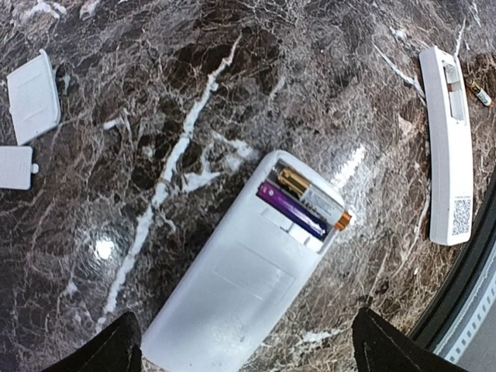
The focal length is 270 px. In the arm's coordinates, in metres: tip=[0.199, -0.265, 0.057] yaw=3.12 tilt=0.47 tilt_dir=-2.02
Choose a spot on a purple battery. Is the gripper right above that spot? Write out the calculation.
Purple battery: at (269, 193)
Spot straight below the gripper: (235, 300)
Gap right in the picture ≈ 0.018 m
Gap up in the picture ≈ 0.051 m
Picture right, in the arm's axes = (cos(yaw), sin(yaw)) = (cos(3.12), sin(3.12)) = (-1.000, 0.022)
Picture up, in the arm's axes = (-sin(yaw), cos(yaw)) = (-0.022, -1.000)
Move = gap right × picture right + gap up × picture up = 0.018 × (-1.000, 0.022) + 0.051 × (-0.022, -1.000) = (-0.019, -0.051) m
Target = tip + move = (0.199, -0.265) + (-0.019, -0.051) = (0.180, -0.316) m
Length of the move = √((-0.019)² + (-0.051)²) = 0.054 m
Lined up (within 0.02 m)? 0.054 ≥ 0.02, so no
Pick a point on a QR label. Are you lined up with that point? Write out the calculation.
QR label: at (462, 221)
Spot straight below the gripper: (235, 300)
Gap right in the picture ≈ 0.166 m
Gap up in the picture ≈ 0.027 m
Picture right, in the arm's axes = (cos(yaw), sin(yaw)) = (cos(3.12), sin(3.12)) = (-1.000, 0.022)
Picture up, in the arm's axes = (-sin(yaw), cos(yaw)) = (-0.022, -1.000)
Move = gap right × picture right + gap up × picture up = 0.166 × (-1.000, 0.022) + 0.027 × (-0.022, -1.000) = (-0.167, -0.023) m
Target = tip + move = (0.199, -0.265) + (-0.167, -0.023) = (0.032, -0.288) m
Length of the move = √((-0.167)² + (-0.023)²) = 0.169 m
Lined up (within 0.02 m)? 0.169 ≥ 0.02, so no
